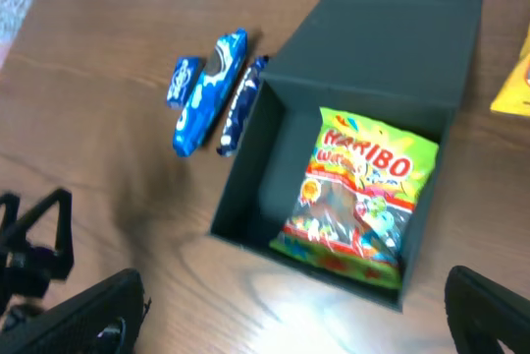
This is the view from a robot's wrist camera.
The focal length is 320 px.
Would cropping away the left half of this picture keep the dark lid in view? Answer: Yes
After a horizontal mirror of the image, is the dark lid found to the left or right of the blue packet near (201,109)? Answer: Left
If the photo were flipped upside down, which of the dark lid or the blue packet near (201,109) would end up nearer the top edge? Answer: The blue packet
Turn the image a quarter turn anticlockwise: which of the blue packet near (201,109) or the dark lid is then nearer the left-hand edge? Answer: The dark lid
